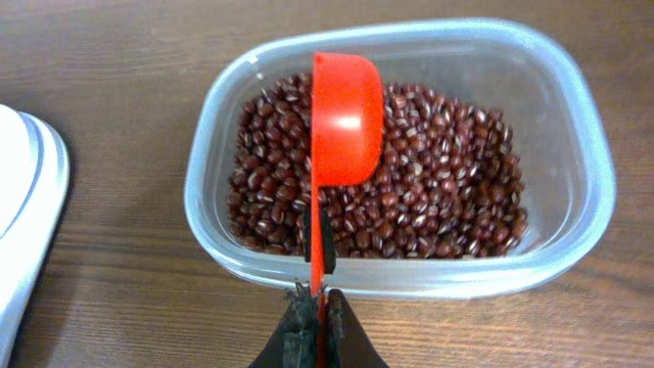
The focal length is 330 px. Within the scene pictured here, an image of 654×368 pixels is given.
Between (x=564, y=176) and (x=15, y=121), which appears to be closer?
(x=564, y=176)

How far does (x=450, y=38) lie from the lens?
15.1 centimetres

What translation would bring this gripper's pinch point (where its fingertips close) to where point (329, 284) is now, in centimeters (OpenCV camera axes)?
(0.2, 0.1, 2.3)

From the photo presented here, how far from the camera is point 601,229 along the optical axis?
10.6cm

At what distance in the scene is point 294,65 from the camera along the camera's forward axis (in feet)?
0.556

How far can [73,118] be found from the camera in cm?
28.1

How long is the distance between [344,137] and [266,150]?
46mm

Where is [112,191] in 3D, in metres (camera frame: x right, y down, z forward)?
(-0.154, 0.006, 0.240)

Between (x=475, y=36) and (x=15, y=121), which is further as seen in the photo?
(x=15, y=121)

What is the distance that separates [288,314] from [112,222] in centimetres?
20.7

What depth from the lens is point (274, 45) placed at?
165 mm

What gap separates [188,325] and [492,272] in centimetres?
16.6

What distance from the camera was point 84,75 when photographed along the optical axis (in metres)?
0.303

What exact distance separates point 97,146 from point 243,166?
180 millimetres

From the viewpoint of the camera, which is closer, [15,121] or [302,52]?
[302,52]

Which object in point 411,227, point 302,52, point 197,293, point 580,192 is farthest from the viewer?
point 197,293

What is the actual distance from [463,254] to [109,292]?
0.209 metres

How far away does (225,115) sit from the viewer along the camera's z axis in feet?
0.525

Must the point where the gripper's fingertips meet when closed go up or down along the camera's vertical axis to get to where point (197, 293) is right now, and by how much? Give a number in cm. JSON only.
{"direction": "down", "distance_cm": 3.1}

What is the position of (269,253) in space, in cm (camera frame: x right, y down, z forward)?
(-2.3, 2.9, 13.9)

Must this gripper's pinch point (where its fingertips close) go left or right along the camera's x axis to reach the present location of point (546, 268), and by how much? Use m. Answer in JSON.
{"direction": "right", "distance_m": 0.070}

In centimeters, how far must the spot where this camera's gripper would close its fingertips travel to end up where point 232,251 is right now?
4.5

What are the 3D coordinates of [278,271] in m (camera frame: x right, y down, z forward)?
(-0.016, 0.031, 0.118)

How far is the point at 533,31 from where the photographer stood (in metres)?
0.233

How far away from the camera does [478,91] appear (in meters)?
0.168

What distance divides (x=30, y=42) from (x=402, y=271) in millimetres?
437

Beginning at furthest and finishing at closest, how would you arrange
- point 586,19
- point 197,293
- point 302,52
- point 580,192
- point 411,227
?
point 586,19 → point 197,293 → point 302,52 → point 411,227 → point 580,192
